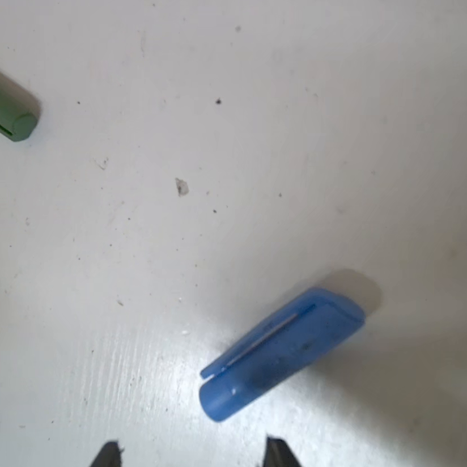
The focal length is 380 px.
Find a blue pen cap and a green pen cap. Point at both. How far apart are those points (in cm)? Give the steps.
Blue pen cap: pixel (322, 318), depth ~ 11.1 cm
Green pen cap: pixel (0, 110), depth ~ 17.1 cm
Difference in the image plane ~ 14.7 cm
Depth difference = 17.1 - 11.1 = 6.0 cm
Distance = sqrt(difference in the image plane**2 + depth difference**2) = sqrt(14.7**2 + 6.0**2) = 15.9 cm
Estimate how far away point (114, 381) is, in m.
0.160
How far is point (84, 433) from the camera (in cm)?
17.0
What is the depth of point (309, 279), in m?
0.119
